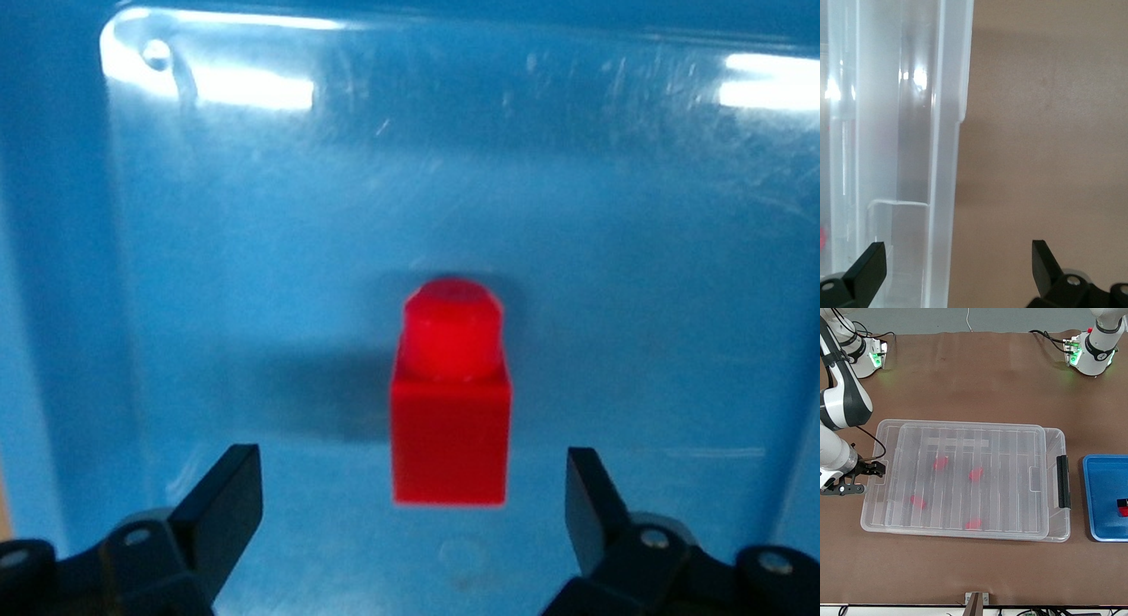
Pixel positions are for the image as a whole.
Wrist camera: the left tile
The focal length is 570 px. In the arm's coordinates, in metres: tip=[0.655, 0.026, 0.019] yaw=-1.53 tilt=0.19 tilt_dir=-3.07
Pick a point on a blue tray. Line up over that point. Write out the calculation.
Blue tray: at (195, 279)
Spot straight below the gripper: (412, 485)
Error right in the picture ≈ -0.062 m
Error up in the picture ≈ 0.059 m
Picture right, in the arm's axes = (cos(yaw), sin(yaw)) = (cos(-1.53), sin(-1.53)) = (0.041, -0.999)
Picture up, in the arm's axes = (-sin(yaw), cos(yaw)) = (0.999, 0.041)
Move = error right × picture right + error up × picture up = -0.062 × (0.041, -0.999) + 0.059 × (0.999, 0.041) = (0.056, 0.064) m
Target = tip + move = (0.655, 0.026) + (0.056, 0.064) = (0.711, 0.090) m
Distance to move = √(0.056² + 0.064²) = 0.085 m
Already lined up (within 0.02 m)? 0.085 ≥ 0.02, so no
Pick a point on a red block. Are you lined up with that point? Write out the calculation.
Red block: at (450, 411)
Spot straight below the gripper: (412, 485)
Error right in the picture ≈ 0.011 m
Error up in the picture ≈ 0.033 m
Picture right, in the arm's axes = (cos(yaw), sin(yaw)) = (cos(-1.53), sin(-1.53)) = (0.041, -0.999)
Picture up, in the arm's axes = (-sin(yaw), cos(yaw)) = (0.999, 0.041)
Move = error right × picture right + error up × picture up = 0.011 × (0.041, -0.999) + 0.033 × (0.999, 0.041) = (0.033, -0.010) m
Target = tip + move = (0.655, 0.026) + (0.033, -0.010) = (0.688, 0.016) m
Distance to move = √(0.033² + (-0.010)²) = 0.034 m
Lined up (within 0.02 m)? 0.034 ≥ 0.02, so no
